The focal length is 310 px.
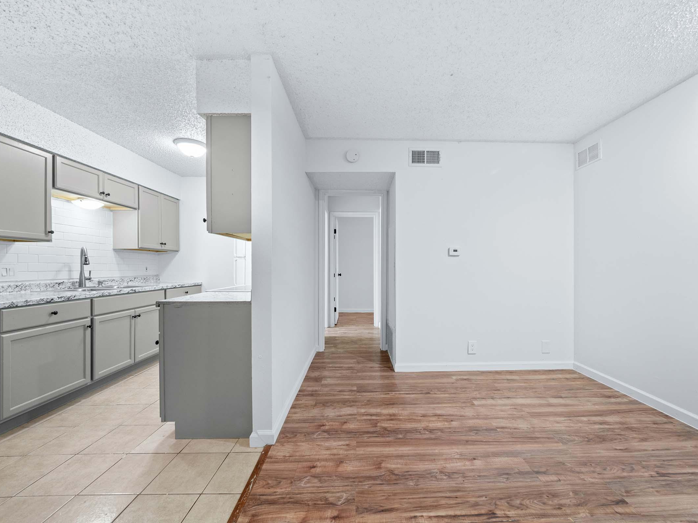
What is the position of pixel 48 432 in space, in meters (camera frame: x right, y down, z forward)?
(-2.05, 1.17, 2.23)

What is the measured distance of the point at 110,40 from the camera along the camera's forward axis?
1.93 m

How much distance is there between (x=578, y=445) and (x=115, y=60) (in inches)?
152

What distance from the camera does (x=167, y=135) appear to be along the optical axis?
3.33 metres

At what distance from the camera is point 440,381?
9.81ft

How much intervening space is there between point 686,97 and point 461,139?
66.0 inches

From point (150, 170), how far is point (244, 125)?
8.62ft

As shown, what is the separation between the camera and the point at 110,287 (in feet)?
12.3

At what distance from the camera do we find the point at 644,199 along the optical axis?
8.03ft

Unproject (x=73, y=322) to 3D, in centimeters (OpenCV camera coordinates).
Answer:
(-222, 49, 263)

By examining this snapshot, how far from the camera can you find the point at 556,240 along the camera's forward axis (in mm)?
3290

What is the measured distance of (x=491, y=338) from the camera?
10.8 feet

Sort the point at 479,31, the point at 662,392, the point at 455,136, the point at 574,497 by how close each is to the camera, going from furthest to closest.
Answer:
the point at 455,136, the point at 662,392, the point at 479,31, the point at 574,497

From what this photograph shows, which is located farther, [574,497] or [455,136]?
[455,136]

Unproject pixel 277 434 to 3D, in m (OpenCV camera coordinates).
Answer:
(-0.47, 1.15, 2.10)

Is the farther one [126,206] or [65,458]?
[126,206]

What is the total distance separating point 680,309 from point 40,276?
537cm

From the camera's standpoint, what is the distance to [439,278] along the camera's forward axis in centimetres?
332

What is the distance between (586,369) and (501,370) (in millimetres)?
810

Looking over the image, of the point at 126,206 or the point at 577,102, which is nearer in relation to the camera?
the point at 577,102

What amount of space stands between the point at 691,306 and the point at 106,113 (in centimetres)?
492

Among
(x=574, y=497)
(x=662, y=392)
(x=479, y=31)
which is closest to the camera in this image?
(x=574, y=497)

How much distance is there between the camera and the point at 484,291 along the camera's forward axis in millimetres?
3305
